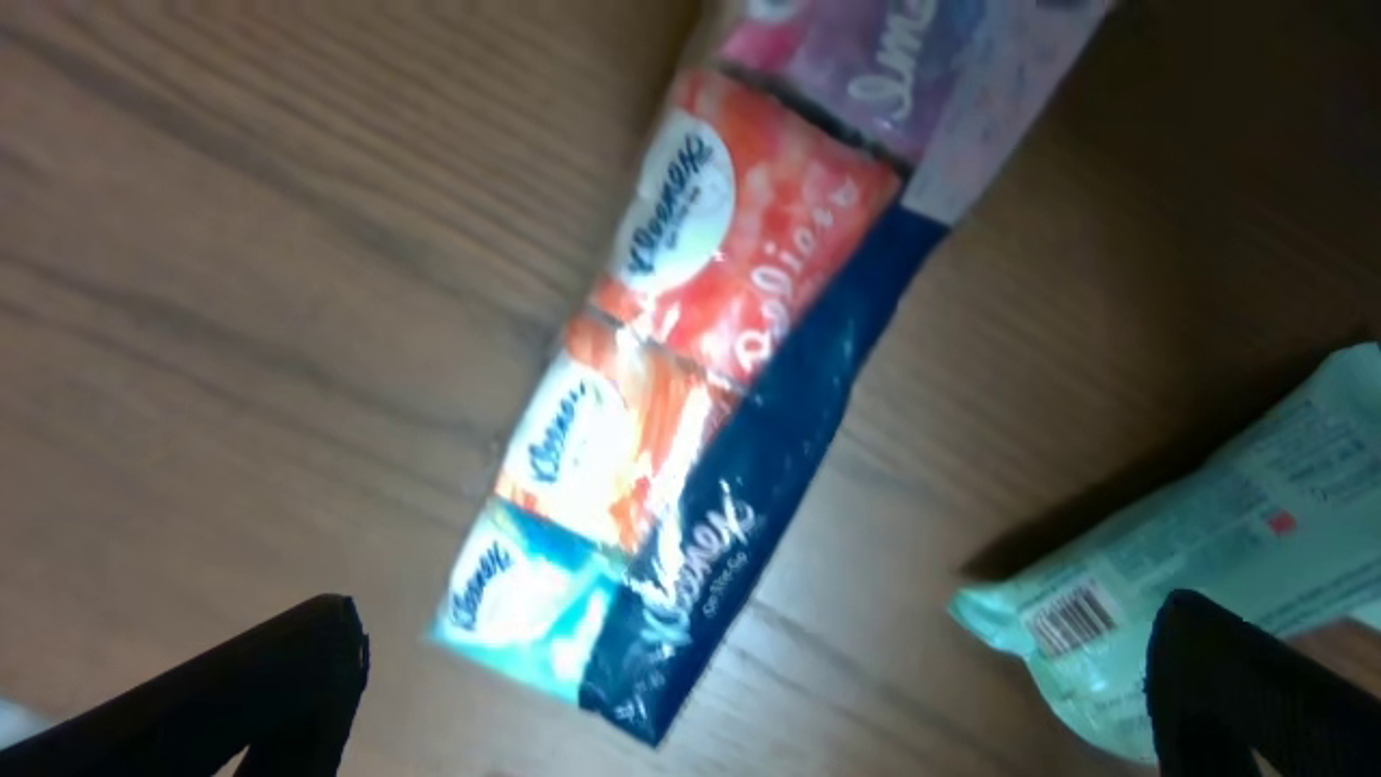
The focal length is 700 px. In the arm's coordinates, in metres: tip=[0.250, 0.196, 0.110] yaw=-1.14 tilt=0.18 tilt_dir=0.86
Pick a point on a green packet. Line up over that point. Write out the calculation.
Green packet: pixel (1259, 532)
Where the gripper would land: (711, 463)
Offset right in the image ≈ 0.138 m
Offset up in the image ≈ -0.024 m
Image right, in the arm's axes = (cos(yaw), sin(yaw)) = (cos(-1.14), sin(-1.14)) = (0.418, -0.909)
Image up, in the arm's axes = (-sin(yaw), cos(yaw)) = (0.909, 0.418)
Move = offset right × image right + offset up × image up = 0.138 × (0.418, -0.909) + (-0.024) × (0.909, 0.418) = (0.036, -0.135) m
Goal = tip + move = (0.250, 0.196) + (0.036, -0.135) = (0.286, 0.061) m
Distance to move = √(0.036² + (-0.135)²) = 0.140 m
Lined up before the move (within 0.02 m)? 0.140 ≥ 0.02, so no
